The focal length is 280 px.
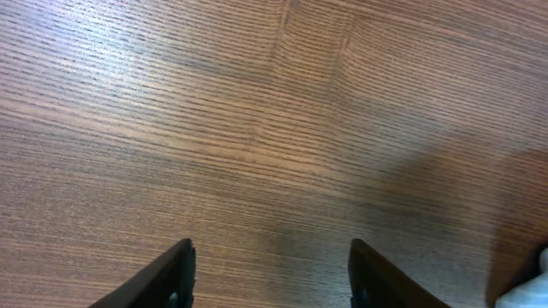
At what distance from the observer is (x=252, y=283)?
0.582ft

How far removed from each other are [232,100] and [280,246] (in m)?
0.094

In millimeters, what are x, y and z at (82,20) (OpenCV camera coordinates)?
(-98, -68, 139)

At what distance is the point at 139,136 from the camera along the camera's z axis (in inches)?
6.02

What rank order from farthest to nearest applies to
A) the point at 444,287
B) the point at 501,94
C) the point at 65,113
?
the point at 444,287
the point at 501,94
the point at 65,113

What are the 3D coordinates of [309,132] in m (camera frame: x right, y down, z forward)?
(0.020, -0.013, 0.163)

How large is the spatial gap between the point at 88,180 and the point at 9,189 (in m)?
0.041

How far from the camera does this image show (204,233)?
0.550 ft

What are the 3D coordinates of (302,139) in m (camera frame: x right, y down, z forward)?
(0.016, -0.009, 0.163)

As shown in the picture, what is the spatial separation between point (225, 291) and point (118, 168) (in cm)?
10.0

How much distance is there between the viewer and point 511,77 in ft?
0.558

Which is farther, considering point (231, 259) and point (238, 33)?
point (231, 259)

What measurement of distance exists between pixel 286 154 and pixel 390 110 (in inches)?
2.68

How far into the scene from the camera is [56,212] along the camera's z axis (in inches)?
6.13

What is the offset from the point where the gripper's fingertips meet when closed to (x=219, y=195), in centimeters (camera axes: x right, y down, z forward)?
(-3.2, -1.0, 6.9)

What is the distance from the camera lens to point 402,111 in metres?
0.167

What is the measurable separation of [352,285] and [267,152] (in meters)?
0.089

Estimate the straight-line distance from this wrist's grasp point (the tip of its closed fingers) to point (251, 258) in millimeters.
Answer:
86

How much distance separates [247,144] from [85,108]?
0.089 metres

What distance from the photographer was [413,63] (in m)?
0.162

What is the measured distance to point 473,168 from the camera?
179 mm

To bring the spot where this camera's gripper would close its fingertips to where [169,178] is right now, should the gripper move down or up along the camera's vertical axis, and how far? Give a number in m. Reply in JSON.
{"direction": "up", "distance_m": 0.020}

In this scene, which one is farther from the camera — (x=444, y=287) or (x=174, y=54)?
(x=444, y=287)

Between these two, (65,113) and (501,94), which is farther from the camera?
(501,94)

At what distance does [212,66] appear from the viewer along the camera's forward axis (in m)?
0.150

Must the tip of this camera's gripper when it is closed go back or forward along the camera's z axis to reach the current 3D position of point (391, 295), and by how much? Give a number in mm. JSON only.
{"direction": "back", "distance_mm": 32}

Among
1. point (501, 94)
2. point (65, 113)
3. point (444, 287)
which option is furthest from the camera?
point (444, 287)
